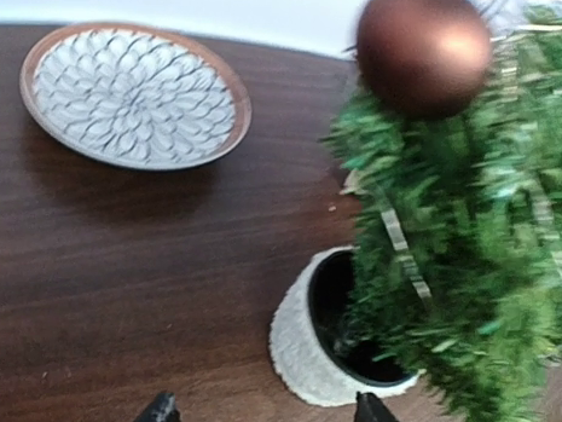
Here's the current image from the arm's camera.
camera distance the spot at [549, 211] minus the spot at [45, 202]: -151 mm
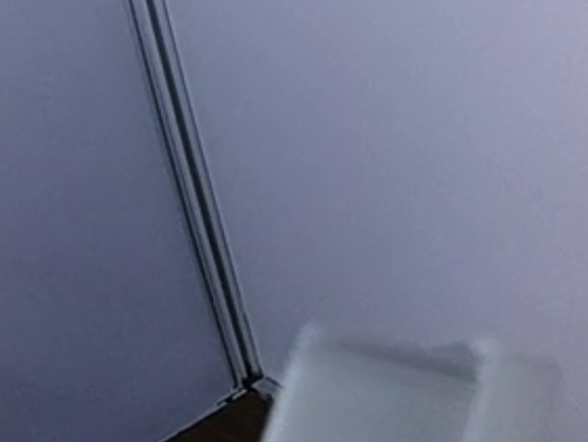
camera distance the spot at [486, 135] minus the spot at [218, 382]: -396 mm
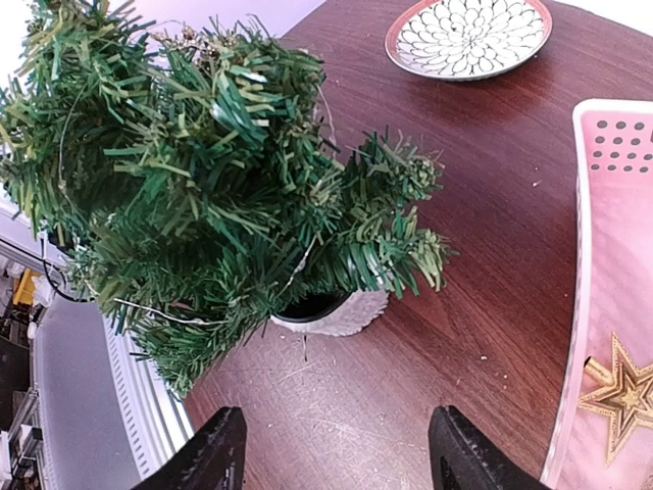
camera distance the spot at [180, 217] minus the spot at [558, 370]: -69 mm
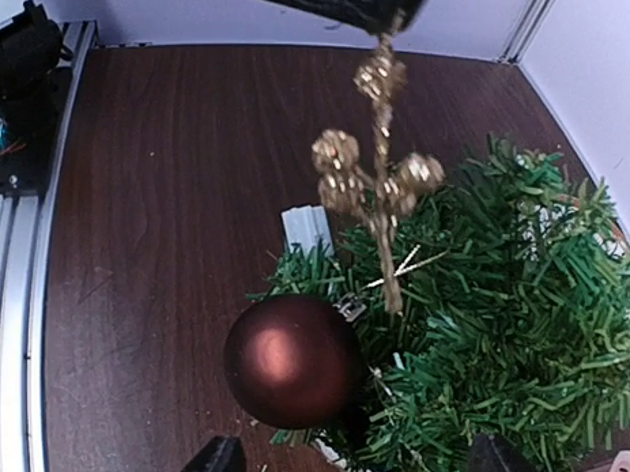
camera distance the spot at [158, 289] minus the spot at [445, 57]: -296 mm
